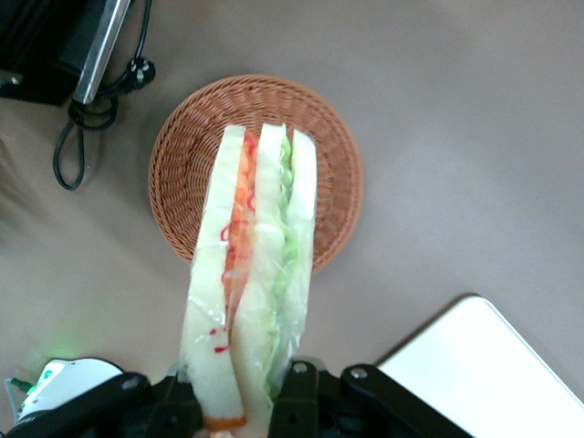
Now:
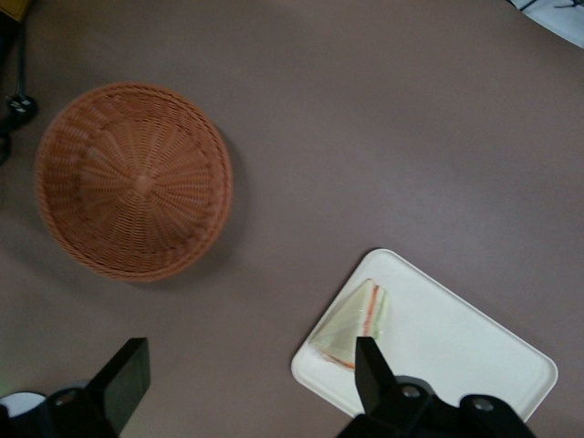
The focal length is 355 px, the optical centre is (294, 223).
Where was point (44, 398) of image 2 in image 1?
[117, 370]
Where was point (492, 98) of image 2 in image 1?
out of view
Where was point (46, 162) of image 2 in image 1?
[164, 145]
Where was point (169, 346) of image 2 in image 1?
hidden
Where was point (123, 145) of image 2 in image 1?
hidden
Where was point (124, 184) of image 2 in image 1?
hidden
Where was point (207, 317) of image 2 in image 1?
hidden
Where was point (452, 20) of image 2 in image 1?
out of view
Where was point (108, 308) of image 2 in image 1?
hidden
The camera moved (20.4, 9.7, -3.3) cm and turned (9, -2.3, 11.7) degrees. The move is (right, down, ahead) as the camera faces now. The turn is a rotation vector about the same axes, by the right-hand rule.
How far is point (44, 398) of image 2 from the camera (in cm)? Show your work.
Same point in image 1: (117, 370)
Lens distortion: small
Without the rotation = (117, 370) rotated by (-9, 2.3, -11.7) degrees = (161, 472)
Shift in x = 161 - 44 = 117 px
Pixels from centre = 161 - 294 = -133 px
Depth = (focal length * move right - pixels from centre * move ahead) / shift = (355 * 20.4 - (-133) * (-3.3)) / 117 = (7242 - 438.9) / 117 = 6803.1 / 117 = 58.1 cm
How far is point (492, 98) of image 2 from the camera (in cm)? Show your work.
Same point in image 1: out of view, so can't triangulate
Depth by eye ~ 55.4 cm
